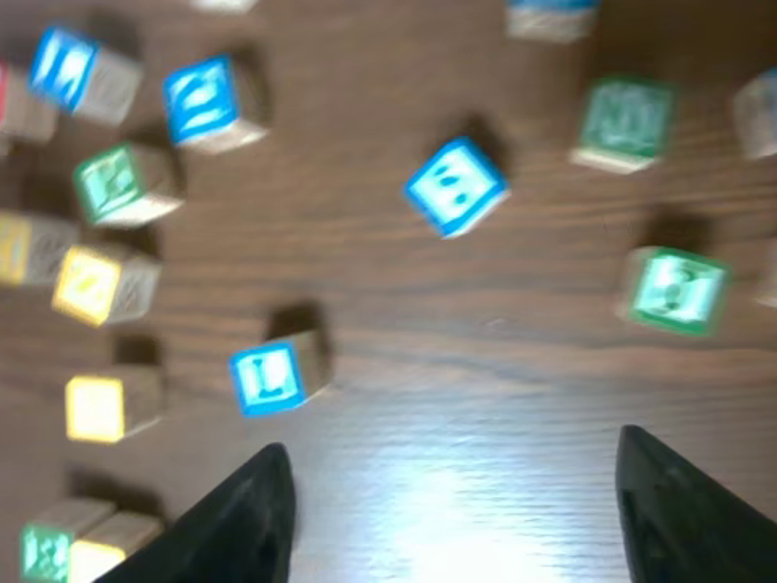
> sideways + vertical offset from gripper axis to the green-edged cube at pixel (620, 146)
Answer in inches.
Right 2.8 in, up 1.4 in
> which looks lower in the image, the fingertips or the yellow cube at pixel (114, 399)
The fingertips
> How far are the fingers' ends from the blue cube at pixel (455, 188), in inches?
5.8 in
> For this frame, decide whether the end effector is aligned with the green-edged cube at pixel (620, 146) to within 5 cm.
No
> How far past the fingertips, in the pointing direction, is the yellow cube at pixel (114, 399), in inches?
5.5 in
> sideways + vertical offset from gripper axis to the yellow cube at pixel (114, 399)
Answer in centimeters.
Left 16.3 cm, down 8.5 cm
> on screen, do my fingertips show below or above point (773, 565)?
Above
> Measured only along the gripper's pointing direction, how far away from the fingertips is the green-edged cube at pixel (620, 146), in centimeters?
14.1 cm
